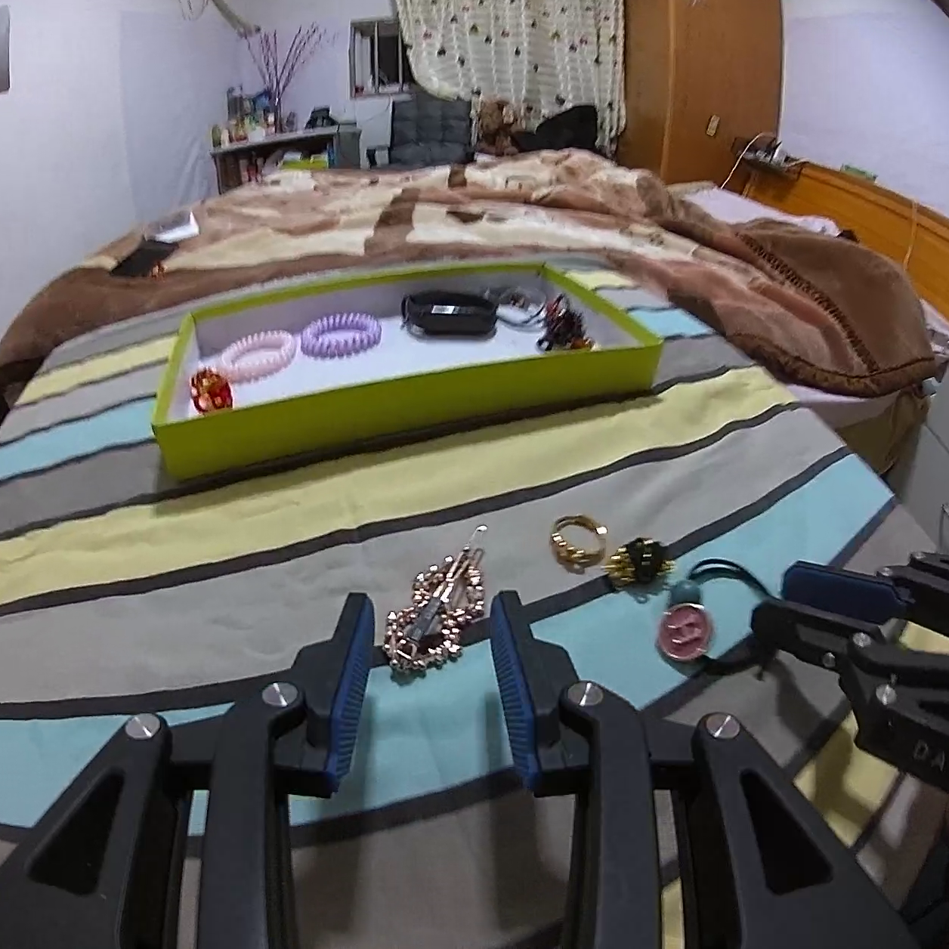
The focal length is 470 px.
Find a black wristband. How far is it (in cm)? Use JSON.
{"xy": [449, 315], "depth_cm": 29.0}
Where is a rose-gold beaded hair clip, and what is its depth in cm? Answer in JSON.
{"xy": [436, 624], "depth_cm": 15.0}
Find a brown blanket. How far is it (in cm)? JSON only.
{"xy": [775, 299], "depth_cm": 61.0}
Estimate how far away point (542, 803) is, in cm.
10.6
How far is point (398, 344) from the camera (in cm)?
29.0
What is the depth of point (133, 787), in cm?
4.9
